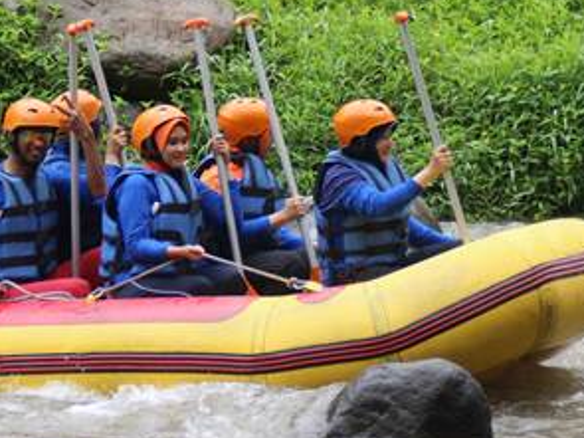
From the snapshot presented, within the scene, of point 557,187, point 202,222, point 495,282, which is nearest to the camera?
point 495,282

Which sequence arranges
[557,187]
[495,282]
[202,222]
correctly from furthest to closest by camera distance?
[557,187]
[202,222]
[495,282]

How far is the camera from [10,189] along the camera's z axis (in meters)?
15.7

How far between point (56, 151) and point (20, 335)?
216 cm

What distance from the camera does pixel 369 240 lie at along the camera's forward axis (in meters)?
15.1

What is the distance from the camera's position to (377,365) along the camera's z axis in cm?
1264

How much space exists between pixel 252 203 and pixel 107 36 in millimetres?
7176

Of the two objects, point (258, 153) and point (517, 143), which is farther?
point (517, 143)

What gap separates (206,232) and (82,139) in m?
0.70

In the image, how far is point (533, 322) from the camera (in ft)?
45.1

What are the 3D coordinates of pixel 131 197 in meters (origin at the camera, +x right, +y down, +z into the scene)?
(-0.65, -0.09, 15.12)

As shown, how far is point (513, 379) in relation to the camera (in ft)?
48.7

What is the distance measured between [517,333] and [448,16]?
1110cm

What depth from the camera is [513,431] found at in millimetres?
13211

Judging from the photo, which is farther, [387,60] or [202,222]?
[387,60]

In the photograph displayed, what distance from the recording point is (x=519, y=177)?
21.3 meters

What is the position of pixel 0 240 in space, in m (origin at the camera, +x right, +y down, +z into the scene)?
(-1.23, 0.09, 15.72)

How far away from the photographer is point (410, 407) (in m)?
12.2

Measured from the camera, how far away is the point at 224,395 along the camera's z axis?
13729 mm

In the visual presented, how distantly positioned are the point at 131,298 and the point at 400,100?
7.80 m

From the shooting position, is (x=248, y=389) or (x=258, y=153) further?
(x=258, y=153)

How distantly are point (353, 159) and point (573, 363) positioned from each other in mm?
1263

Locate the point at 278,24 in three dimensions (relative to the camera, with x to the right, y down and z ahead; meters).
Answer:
(-0.09, -1.26, 24.25)
